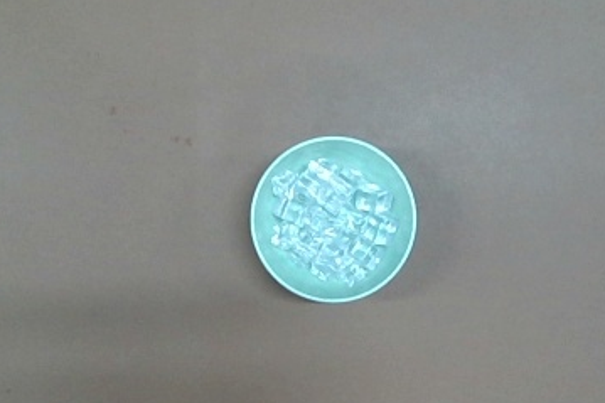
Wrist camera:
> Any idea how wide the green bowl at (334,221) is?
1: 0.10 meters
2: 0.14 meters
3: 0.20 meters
2
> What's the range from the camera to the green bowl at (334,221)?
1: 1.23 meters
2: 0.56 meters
2
